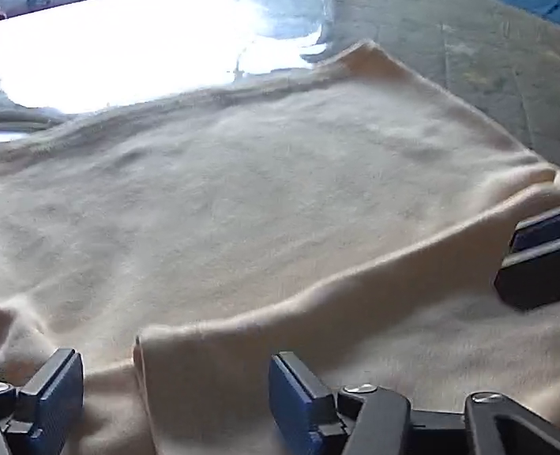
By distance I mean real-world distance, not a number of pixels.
The estimated distance from the spot at pixel (175, 306) to the spot at pixel (557, 18) is 1.740 m.
The distance between the lens and the spot at pixel (411, 149) is 0.296 m.
In camera coordinates, the spot at pixel (557, 18) has a depth of 1.553 m.
The Euclidean distance from the spot at pixel (302, 216) to the spot at pixel (369, 356) measures 0.085 m.
Seen from the camera, the spot at pixel (175, 306) lies at a depth of 0.207 m.
The camera sees the spot at pixel (40, 194) at a depth of 0.266 m.
The spot at pixel (302, 216) has a depth from the camera of 0.252 m.
